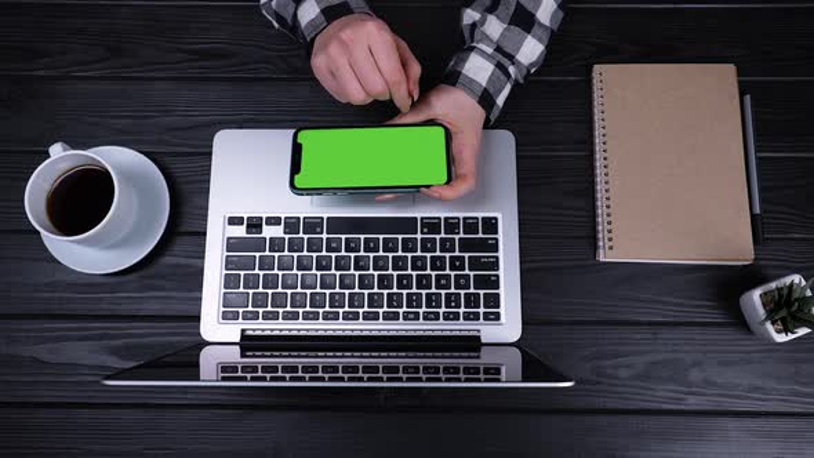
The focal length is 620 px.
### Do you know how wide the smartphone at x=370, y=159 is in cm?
It measures about 6.1 cm.

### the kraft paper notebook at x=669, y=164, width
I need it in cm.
I'd estimate 15.3 cm.

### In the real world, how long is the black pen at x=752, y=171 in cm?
Probably 15.4 cm.

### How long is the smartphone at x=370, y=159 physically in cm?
14.7 cm end to end.

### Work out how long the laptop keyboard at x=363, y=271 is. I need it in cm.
About 26.9 cm.

